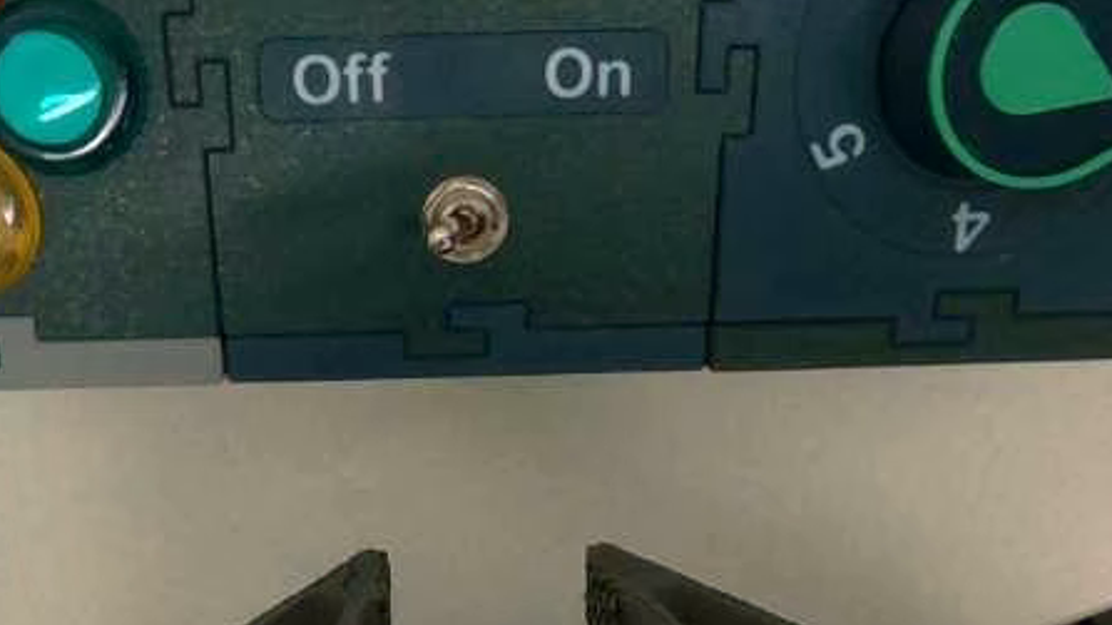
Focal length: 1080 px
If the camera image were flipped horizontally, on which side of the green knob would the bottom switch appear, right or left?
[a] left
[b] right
[b] right

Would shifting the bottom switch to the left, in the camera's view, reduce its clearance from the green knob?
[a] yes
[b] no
[b] no

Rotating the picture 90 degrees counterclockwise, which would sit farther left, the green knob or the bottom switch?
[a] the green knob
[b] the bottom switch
[a] the green knob

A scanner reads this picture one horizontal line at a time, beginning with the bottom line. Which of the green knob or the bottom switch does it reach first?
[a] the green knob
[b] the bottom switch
[b] the bottom switch

